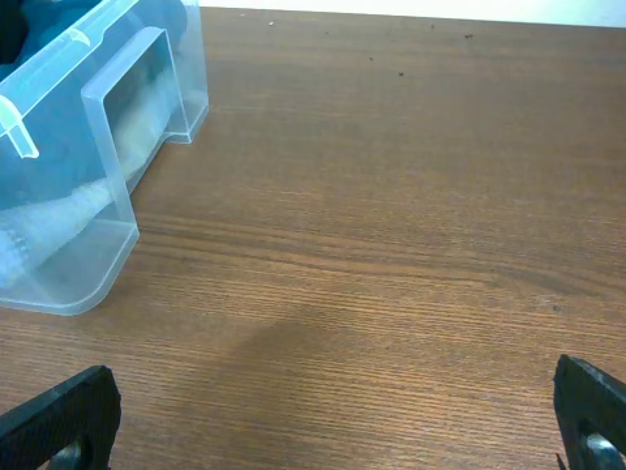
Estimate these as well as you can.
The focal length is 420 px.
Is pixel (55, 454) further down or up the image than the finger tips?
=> In the image, pixel (55, 454) appears further down.
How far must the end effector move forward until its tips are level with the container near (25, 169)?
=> I'd say 0.114 m.
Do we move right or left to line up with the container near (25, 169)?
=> Should be left.
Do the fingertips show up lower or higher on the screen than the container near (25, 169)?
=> In the image, the fingertips appear lower than the container near (25, 169).
